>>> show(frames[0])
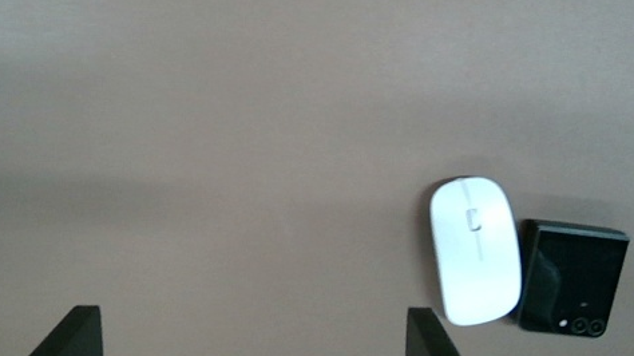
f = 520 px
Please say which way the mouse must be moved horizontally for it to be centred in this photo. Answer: left
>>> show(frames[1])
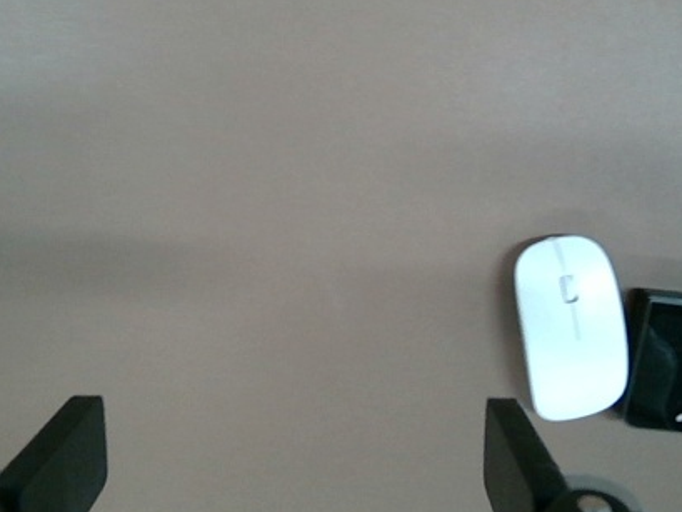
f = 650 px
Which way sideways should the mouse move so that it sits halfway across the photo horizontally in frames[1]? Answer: left
